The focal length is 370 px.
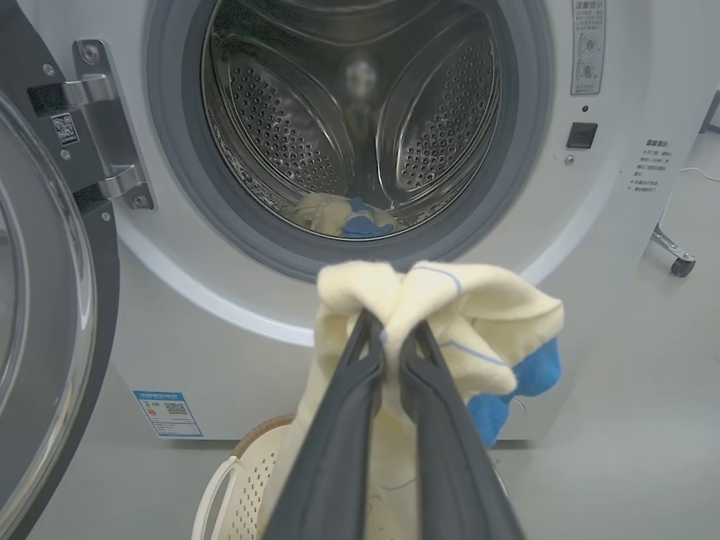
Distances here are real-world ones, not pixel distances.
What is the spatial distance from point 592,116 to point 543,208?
0.090 meters

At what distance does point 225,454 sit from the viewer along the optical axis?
58.4 cm

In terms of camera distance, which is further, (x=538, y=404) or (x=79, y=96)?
(x=538, y=404)

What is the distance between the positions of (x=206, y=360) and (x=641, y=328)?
857 mm

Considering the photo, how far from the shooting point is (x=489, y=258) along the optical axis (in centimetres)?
38.7

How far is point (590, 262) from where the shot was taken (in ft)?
1.184

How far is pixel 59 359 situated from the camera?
0.754 ft

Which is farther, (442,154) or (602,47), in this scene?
(442,154)

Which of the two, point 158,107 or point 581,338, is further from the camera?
point 581,338

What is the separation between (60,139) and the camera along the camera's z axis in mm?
266

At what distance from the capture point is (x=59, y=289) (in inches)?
8.90

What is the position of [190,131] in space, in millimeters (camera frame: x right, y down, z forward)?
(-144, -118, 321)

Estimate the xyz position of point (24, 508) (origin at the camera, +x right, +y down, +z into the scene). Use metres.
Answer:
(-0.170, 0.121, 0.192)

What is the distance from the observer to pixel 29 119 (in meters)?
0.243

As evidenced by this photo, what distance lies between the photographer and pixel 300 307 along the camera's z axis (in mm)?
437

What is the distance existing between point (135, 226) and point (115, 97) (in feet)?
0.396

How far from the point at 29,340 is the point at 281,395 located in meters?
0.304
